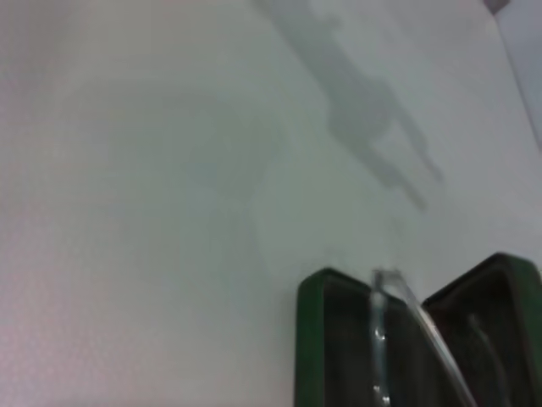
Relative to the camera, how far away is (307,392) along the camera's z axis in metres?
0.198

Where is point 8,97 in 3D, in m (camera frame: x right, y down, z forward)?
(-0.092, -0.037, 0.178)

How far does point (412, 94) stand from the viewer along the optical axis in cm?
41.0

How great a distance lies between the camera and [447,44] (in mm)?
516

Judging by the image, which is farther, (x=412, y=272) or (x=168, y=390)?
(x=412, y=272)

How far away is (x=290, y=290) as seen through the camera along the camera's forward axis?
0.744ft

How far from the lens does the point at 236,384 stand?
0.188m

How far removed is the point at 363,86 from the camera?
1.187ft

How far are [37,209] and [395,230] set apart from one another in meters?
0.203

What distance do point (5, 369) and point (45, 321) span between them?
0.056ft

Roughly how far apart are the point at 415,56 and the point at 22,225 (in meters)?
0.377

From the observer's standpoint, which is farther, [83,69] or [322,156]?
[322,156]

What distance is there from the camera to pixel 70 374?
5.99 inches

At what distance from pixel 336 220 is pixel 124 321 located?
0.134 m

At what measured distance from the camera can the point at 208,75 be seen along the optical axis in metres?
0.256

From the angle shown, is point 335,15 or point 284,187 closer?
point 284,187

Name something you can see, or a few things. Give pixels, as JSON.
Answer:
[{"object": "glasses", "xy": [378, 335]}]

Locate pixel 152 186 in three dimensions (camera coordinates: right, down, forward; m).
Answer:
(-0.049, -0.007, 0.202)
